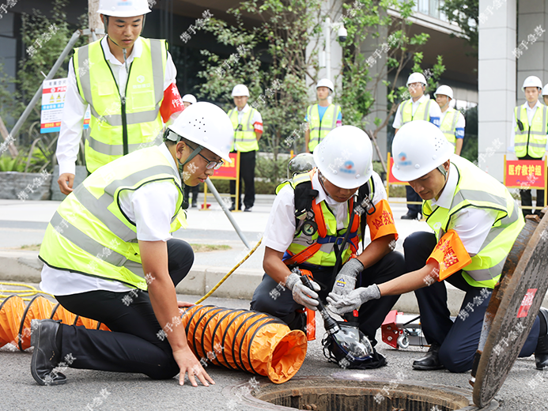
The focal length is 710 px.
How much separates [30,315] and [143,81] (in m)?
1.62

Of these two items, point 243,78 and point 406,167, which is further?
point 243,78

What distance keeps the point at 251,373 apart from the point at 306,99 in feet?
46.3

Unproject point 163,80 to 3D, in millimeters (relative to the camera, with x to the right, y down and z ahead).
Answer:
(-726, -823, 4667)

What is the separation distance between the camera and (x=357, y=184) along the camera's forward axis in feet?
12.1

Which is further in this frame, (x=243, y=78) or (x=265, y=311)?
(x=243, y=78)

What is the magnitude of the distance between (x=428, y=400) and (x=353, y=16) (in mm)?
15762

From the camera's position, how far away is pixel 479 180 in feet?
11.9

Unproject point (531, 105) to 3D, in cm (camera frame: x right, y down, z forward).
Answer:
(415, -161, 1136)

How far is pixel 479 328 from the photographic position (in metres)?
3.77

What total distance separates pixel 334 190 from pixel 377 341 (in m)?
1.22

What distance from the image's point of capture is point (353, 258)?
401cm

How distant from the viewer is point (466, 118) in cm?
3620

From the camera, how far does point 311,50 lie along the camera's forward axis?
18.2 meters

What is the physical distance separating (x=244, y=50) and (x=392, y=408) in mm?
15215

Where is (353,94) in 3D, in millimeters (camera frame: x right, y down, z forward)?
(1981, -2782, 17743)

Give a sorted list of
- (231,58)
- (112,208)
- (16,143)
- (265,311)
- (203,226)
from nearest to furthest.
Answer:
(112,208) → (265,311) → (203,226) → (231,58) → (16,143)

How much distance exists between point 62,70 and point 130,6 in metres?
15.3

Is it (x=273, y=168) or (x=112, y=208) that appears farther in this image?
(x=273, y=168)

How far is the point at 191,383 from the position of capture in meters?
3.41

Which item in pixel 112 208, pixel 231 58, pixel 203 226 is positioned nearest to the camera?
pixel 112 208

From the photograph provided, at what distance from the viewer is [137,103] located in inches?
181

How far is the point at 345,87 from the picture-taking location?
18101mm
